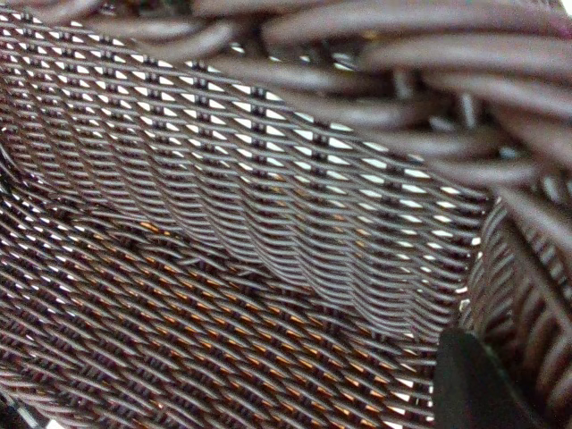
Question: i need the depth for the surface at <320, 342>
Give it in centimetres. Roughly is fine.
Answer: 24 centimeters.

Question: So how far away from us is the surface at <282, 333> in this picture? Give it in centimetres. Roughly is fine.
Answer: 24 centimeters.

Question: The surface at <320, 342> from the surface at <282, 333>, distance? Give it in centimetres. Roughly is fine.
Answer: 2 centimeters.

